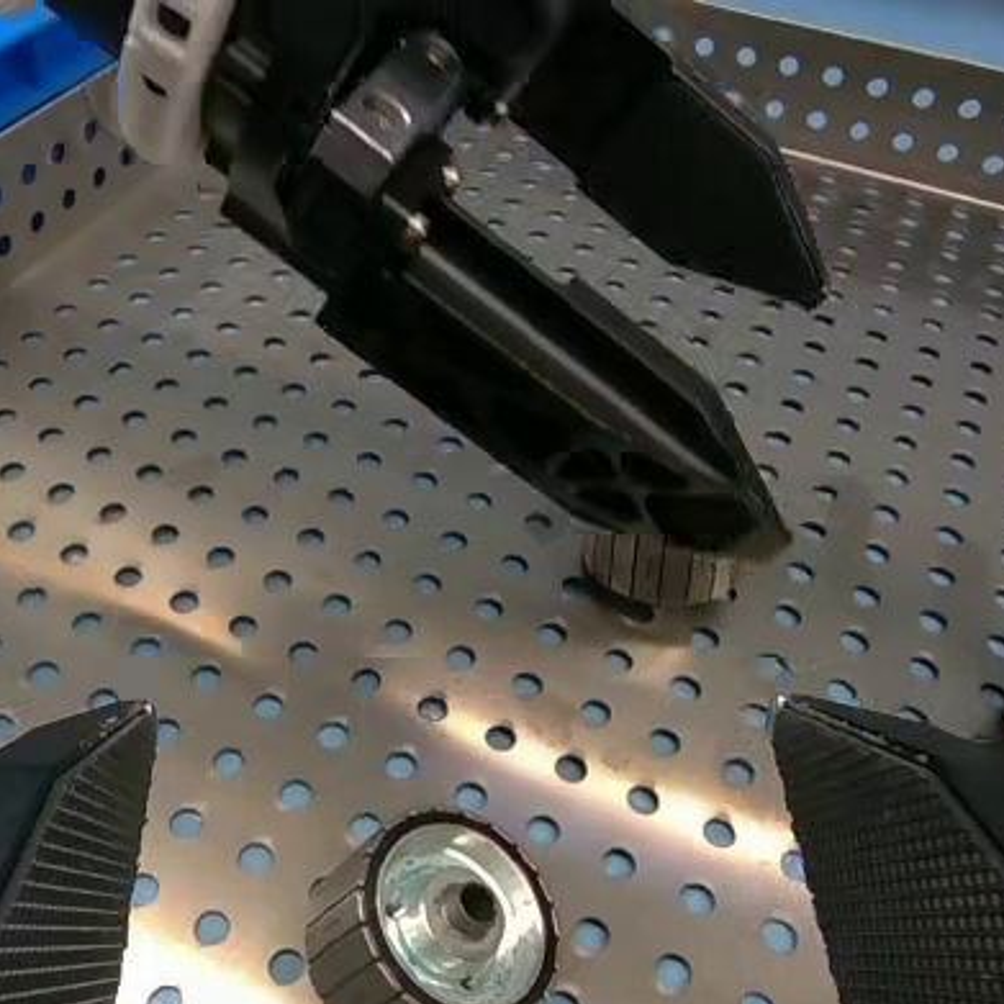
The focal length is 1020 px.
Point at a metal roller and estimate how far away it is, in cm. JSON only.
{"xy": [430, 930], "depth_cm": 15.7}
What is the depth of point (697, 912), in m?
0.194
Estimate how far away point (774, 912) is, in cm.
19.3
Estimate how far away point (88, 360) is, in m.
0.287
